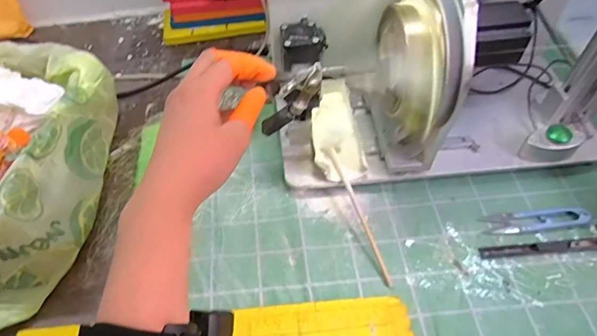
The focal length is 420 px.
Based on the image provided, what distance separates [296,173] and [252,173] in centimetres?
6.1

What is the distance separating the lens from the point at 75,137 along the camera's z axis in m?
0.452

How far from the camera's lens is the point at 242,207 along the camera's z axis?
46.6 cm

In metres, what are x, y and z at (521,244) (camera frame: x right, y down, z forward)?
(0.217, 0.076, 0.440)

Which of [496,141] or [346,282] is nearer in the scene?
[346,282]

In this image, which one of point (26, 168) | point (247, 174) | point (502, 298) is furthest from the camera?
point (247, 174)

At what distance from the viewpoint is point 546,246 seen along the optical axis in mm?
437

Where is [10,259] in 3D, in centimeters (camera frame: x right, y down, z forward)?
(-25.9, 8.2, 35.9)

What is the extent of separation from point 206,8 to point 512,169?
46.6 cm

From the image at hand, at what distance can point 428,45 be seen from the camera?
338 millimetres

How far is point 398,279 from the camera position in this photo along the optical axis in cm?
41.9

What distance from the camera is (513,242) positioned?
1.451ft

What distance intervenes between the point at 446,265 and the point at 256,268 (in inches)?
7.30

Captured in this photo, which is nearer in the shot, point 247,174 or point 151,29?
point 247,174

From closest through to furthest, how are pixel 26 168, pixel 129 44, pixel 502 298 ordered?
pixel 26 168, pixel 502 298, pixel 129 44

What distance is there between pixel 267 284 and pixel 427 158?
20.7 cm

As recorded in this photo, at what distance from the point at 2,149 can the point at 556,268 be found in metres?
0.549

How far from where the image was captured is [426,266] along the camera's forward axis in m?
0.428

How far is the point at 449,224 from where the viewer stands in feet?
1.492

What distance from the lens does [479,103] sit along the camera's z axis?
1.747 feet

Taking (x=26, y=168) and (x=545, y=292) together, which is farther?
(x=545, y=292)

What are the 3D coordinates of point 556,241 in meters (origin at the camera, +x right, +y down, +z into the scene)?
(0.249, 0.072, 0.440)

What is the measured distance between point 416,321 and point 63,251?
0.341 m
